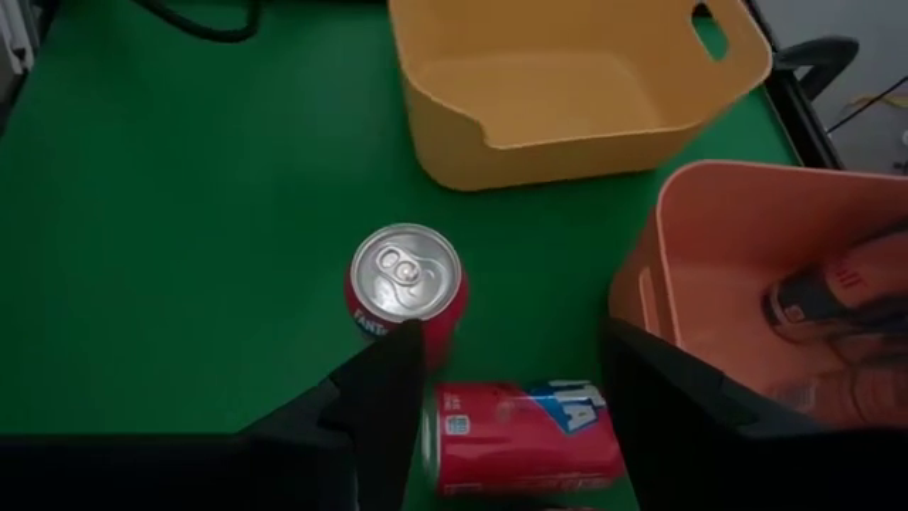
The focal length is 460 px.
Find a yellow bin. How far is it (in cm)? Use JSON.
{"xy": [565, 90], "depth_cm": 46.6}
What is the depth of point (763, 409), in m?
0.064
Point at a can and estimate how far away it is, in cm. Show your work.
Pixel: (405, 281)
Endpoints: (352, 259), (461, 314)
Apparent span = √((461 − 352)² + (314 − 259)²) = 122 px
Real span ≈ 6.1 cm
Distance from the camera = focal length × real span ÷ apparent span = 460 × 6.1 ÷ 122 = 23.0 cm
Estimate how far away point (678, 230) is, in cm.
33.9
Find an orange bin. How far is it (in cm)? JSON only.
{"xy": [748, 219], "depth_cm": 32.9}
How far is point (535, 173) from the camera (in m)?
0.375
